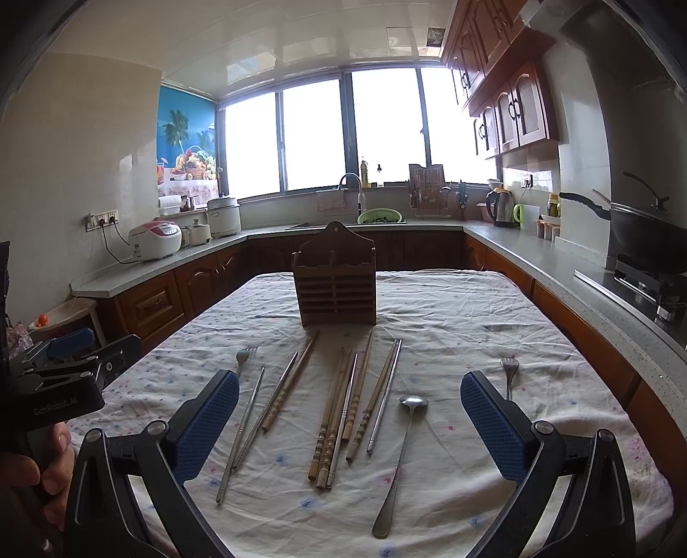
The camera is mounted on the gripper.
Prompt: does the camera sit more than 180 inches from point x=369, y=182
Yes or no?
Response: no

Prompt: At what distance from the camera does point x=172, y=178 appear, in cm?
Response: 167.0

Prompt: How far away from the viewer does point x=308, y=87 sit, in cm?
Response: 193.3

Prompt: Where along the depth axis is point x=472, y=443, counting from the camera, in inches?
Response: 8.4

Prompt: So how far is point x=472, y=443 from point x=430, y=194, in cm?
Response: 184.1

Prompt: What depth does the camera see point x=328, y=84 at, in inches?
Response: 74.6

